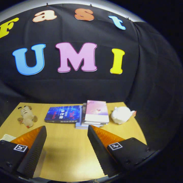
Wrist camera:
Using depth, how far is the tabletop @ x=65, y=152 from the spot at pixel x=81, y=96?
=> about 614 mm
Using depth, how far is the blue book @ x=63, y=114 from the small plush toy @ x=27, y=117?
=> about 285 mm
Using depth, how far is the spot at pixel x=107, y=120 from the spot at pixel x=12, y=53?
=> about 1069 mm
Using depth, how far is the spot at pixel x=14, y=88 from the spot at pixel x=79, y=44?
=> about 857 mm
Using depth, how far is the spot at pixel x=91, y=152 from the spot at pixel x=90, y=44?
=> about 889 mm
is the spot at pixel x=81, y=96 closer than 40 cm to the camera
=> no
